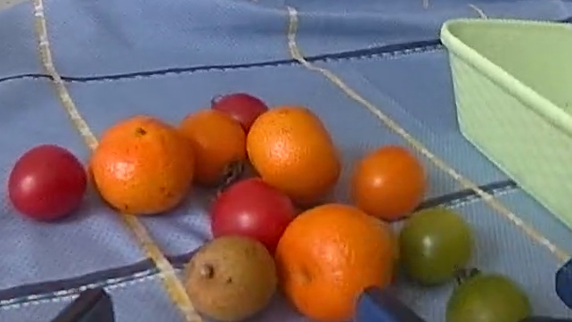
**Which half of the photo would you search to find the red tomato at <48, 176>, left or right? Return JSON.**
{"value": "left"}

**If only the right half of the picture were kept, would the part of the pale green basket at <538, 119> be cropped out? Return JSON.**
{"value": "no"}

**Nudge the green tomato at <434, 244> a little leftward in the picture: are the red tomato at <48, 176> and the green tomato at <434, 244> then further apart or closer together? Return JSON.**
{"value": "closer together"}

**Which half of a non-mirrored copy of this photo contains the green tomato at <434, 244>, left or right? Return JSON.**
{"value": "right"}

